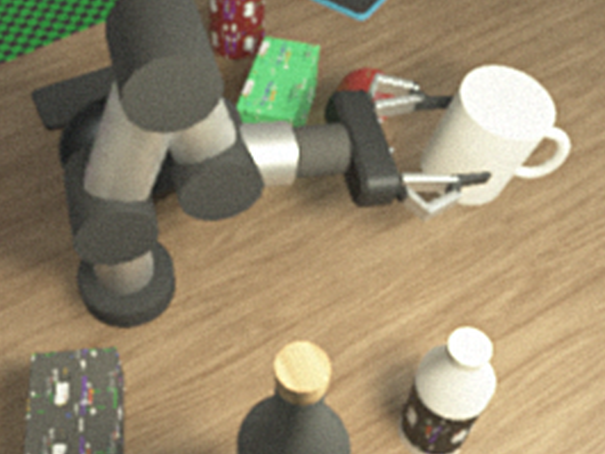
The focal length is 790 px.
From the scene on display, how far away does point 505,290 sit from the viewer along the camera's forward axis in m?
0.84

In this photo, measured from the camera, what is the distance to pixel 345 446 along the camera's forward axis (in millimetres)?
524

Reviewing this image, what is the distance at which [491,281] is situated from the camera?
0.84 m

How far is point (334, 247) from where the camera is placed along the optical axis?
33.82 inches

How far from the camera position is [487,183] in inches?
30.55

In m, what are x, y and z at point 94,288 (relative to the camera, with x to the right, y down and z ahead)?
(-0.207, 0.062, 0.769)

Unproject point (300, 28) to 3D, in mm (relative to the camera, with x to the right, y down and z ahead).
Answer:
(-5, -267, 1072)

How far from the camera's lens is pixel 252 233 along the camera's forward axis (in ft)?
2.83

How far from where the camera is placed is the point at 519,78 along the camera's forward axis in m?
0.76

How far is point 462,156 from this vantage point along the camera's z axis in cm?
75.5

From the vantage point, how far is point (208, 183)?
0.66 m
